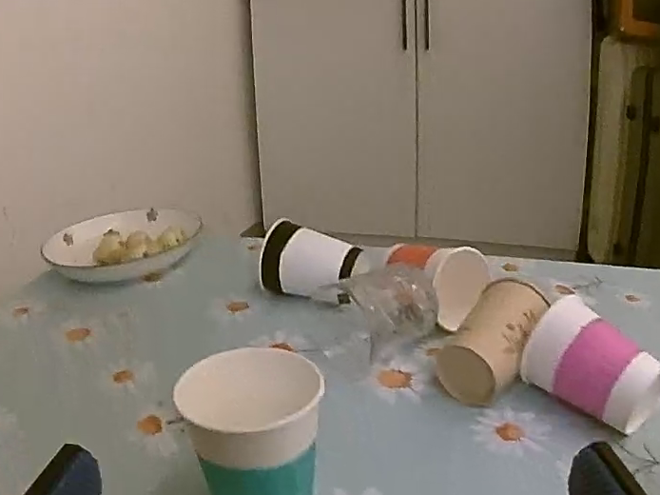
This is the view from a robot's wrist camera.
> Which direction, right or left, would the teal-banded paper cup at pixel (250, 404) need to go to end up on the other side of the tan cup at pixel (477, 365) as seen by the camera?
right
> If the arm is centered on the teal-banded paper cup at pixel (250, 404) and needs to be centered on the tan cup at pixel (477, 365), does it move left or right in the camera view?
right
